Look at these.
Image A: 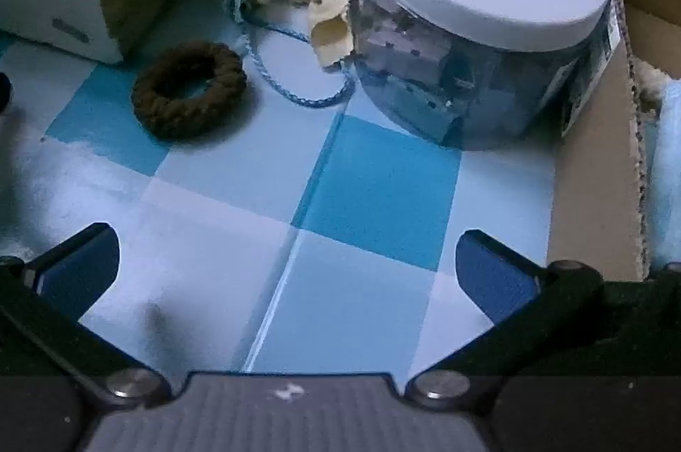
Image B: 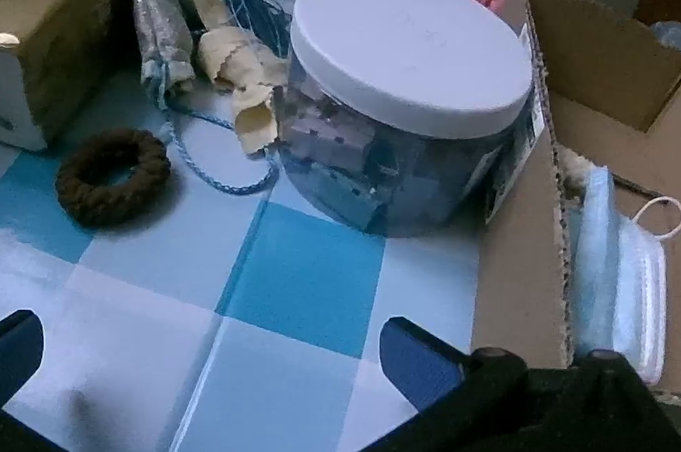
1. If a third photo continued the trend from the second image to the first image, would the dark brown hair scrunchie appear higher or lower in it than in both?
Higher.
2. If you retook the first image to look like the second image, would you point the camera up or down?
Up.
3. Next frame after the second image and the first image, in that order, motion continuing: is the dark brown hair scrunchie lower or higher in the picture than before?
Higher.
